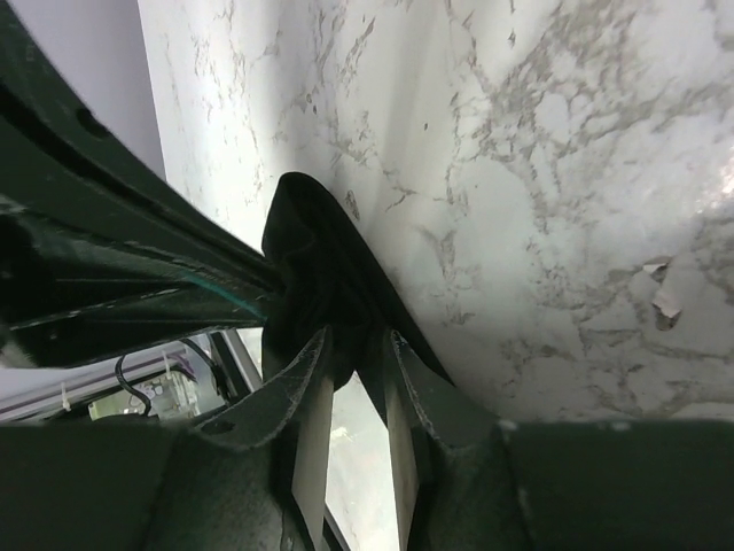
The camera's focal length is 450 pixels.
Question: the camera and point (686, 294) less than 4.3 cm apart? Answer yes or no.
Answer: no

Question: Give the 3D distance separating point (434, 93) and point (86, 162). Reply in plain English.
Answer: The distance of point (434, 93) from point (86, 162) is about 9 cm.

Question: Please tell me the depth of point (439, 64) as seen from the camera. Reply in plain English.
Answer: The camera is separated from point (439, 64) by 11 cm.

